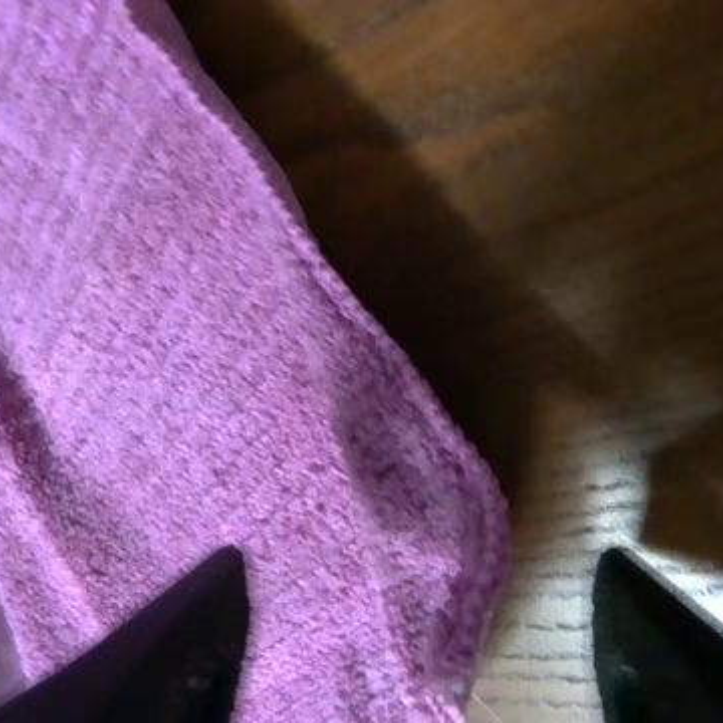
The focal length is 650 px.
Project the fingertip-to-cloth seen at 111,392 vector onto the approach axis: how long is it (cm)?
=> Approx. 7.4 cm
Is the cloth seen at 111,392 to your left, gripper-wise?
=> Yes
